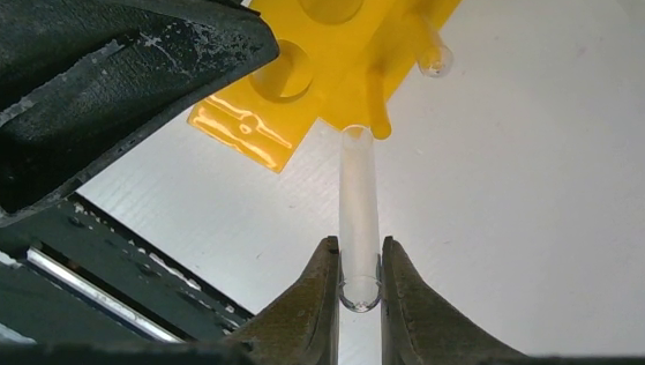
Depth check: which is nearer the camera, the surface at x=135, y=203 or the surface at x=592, y=111? Looks like the surface at x=592, y=111.
What depth would a depth sensor at the camera report for the surface at x=100, y=282? 0.332 meters, roughly.
Can you tell if the surface at x=187, y=69 is closer to the camera than the surface at x=429, y=322? no
Looking at this photo, is the surface at x=565, y=140 farther from the camera than the surface at x=106, y=119? yes
Give me the direct distance from the surface at x=135, y=203 to the surface at x=187, y=69. Roughly 0.194 meters.
